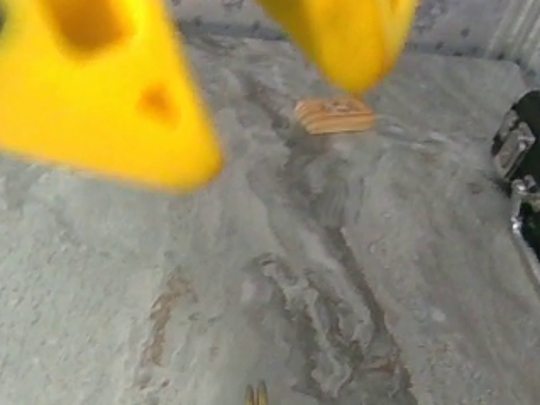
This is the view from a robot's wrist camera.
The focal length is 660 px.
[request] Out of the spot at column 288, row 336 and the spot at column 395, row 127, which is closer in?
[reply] The spot at column 288, row 336
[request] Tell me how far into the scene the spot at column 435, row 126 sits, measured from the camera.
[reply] 59.6 cm
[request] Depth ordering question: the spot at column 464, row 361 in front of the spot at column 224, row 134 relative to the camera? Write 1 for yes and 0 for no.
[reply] 1
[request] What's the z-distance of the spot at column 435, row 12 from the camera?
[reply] 76.7 cm
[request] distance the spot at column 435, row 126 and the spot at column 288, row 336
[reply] 31.7 cm
